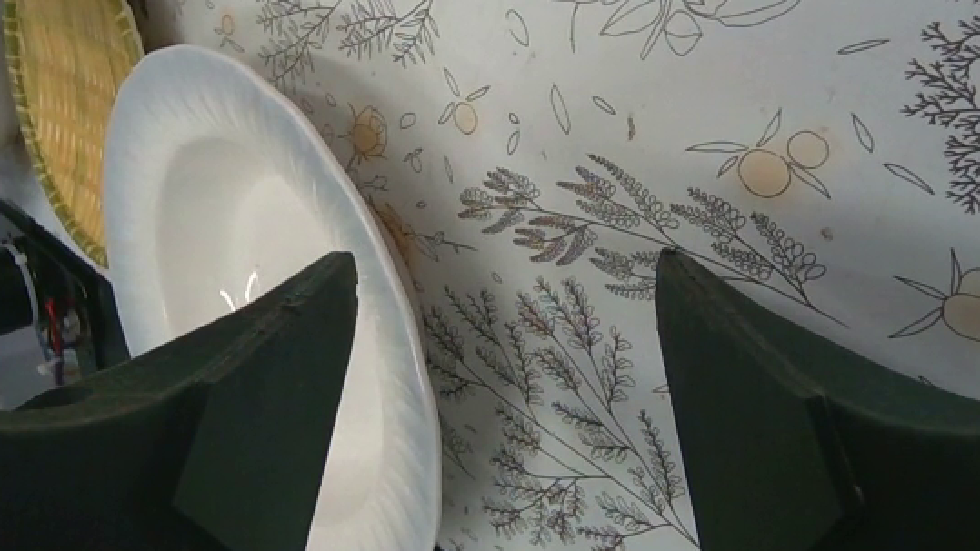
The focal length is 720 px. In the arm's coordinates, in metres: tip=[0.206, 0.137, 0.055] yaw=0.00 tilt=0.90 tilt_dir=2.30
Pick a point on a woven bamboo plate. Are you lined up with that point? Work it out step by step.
Woven bamboo plate: at (71, 39)
Going straight down, the gripper lands at: (620, 217)
Gap right in the image ~ -0.325 m
Gap up in the image ~ 0.034 m
Image right, in the arm's axes = (cos(yaw), sin(yaw)) = (cos(0.00), sin(0.00)) = (1.000, 0.000)
Image up, in the arm's axes = (-sin(yaw), cos(yaw)) = (0.000, 1.000)
Move = gap right * image right + gap up * image up = -0.325 * (1.000, 0.000) + 0.034 * (0.000, 1.000) = (-0.325, 0.034) m
Goal = tip + move = (0.206, 0.137) + (-0.325, 0.034) = (-0.119, 0.171) m
Length of the move = sqrt((-0.325)**2 + 0.034**2) = 0.327 m
Lined up (within 0.02 m)? 0.327 >= 0.02, so no
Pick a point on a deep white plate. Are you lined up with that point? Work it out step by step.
Deep white plate: at (226, 193)
Going straight down, the gripper lands at: (620, 217)
Gap right in the image ~ -0.166 m
Gap up in the image ~ -0.019 m, after correcting for the viewing angle (in raw pixels, the point is above the landing spot)
Image right, in the arm's axes = (cos(yaw), sin(yaw)) = (cos(0.00), sin(0.00)) = (1.000, 0.000)
Image up, in the arm's axes = (-sin(yaw), cos(yaw)) = (0.000, 1.000)
Move = gap right * image right + gap up * image up = -0.166 * (1.000, 0.000) + (-0.019) * (0.000, 1.000) = (-0.166, -0.019) m
Goal = tip + move = (0.206, 0.137) + (-0.166, -0.019) = (0.040, 0.118) m
Length of the move = sqrt((-0.166)**2 + (-0.019)**2) = 0.167 m
Lined up (within 0.02 m)? 0.167 >= 0.02, so no
